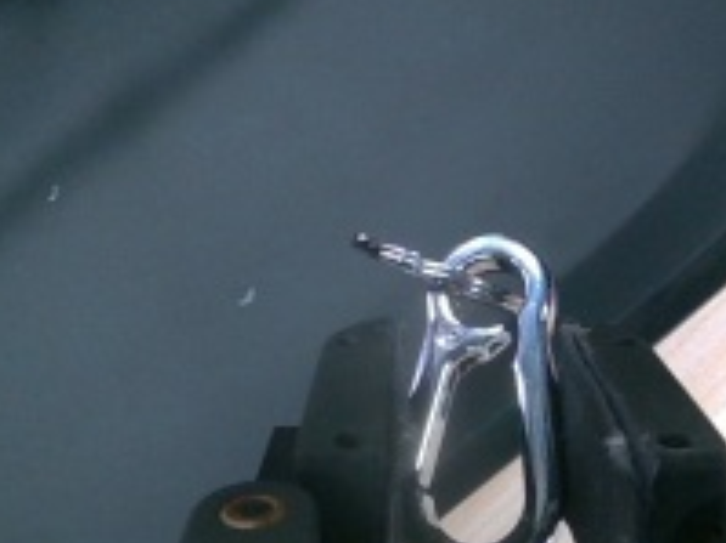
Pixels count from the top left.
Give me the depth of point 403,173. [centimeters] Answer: Roughly 18.2 centimeters.
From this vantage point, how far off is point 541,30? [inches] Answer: It's 7.2 inches away.
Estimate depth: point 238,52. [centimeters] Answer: Point 238,52 sits about 18.3 centimeters away.
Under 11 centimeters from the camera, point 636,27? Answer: No
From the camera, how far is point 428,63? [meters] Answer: I'd say 0.183 meters.
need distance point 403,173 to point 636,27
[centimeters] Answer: 6.4 centimeters or so.
